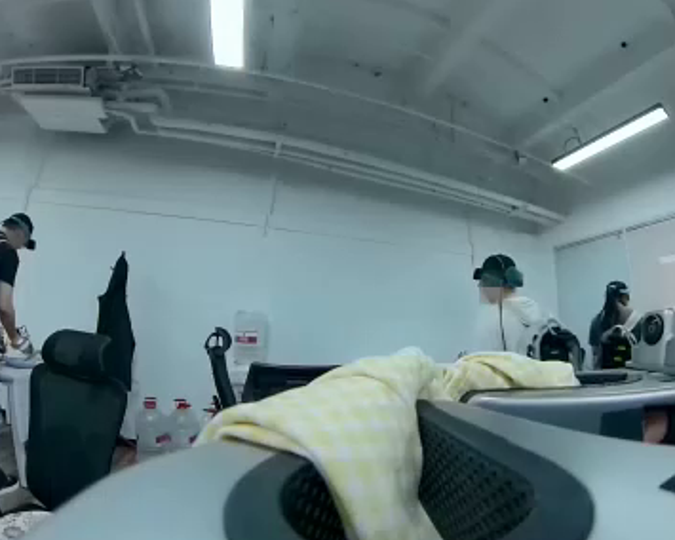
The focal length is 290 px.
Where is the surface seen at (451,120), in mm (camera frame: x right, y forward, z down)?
(1196, 2716, -1635)

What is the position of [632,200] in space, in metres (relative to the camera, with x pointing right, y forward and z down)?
(3.227, 2.122, -0.764)

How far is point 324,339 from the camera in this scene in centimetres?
258.7

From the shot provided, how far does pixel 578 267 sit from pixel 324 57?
12.361ft

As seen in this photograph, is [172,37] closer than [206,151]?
Yes

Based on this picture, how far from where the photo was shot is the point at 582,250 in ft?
9.10

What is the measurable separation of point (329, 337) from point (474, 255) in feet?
6.41

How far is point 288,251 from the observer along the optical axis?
104.45 inches

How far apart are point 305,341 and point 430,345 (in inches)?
50.43

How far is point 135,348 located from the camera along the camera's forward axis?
2.18m

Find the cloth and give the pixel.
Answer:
(375, 493)

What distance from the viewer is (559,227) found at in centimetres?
313.4

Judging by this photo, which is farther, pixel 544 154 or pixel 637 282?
pixel 544 154

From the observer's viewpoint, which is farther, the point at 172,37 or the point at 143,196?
the point at 143,196

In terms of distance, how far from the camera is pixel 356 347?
103.92 inches

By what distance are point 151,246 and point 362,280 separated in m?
1.94

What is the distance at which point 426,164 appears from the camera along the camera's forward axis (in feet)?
9.86

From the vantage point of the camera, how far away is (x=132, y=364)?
2.14m
